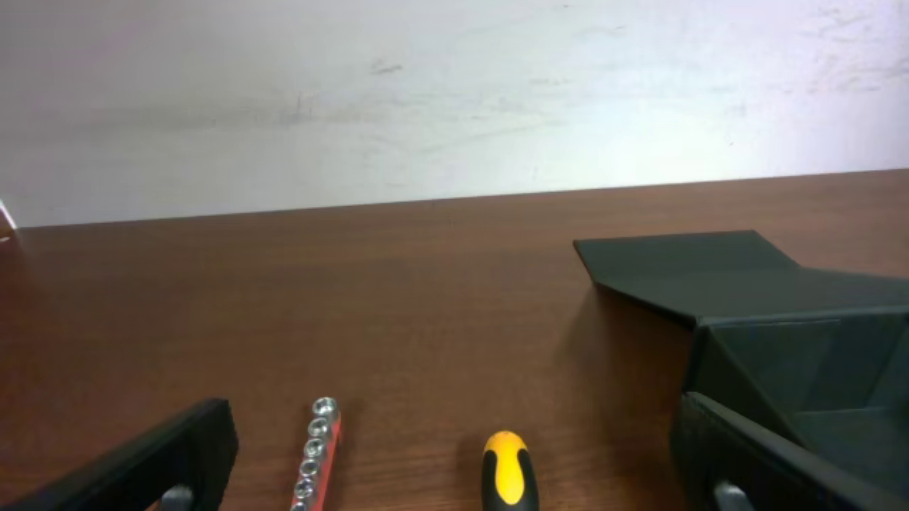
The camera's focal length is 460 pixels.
Compared with the jaws, the handle is off to the right.
The gripper's remaining advance to be level with the handle is 8.6 centimeters.
